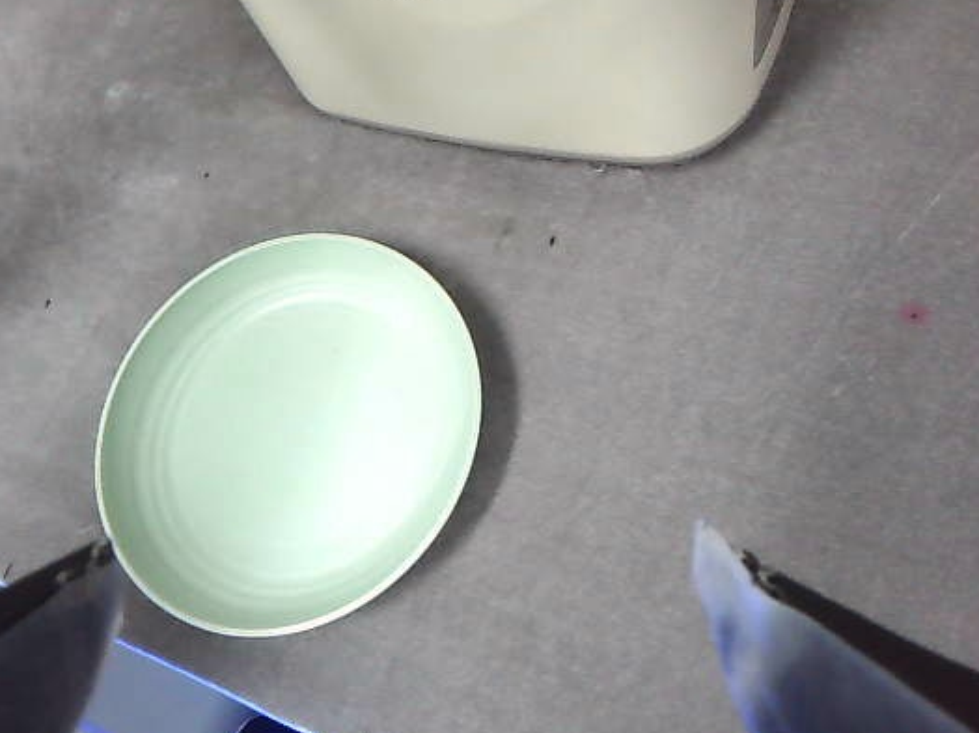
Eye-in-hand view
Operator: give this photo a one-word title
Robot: tableware
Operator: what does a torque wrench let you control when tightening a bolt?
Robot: how tight it gets
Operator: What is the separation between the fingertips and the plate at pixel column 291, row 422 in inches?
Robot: ~11.4 in
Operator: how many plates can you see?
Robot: there's just one plate.
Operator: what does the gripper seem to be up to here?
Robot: it looks like it's reaching toward the pale green dish, maybe to pick it up or put something on it.
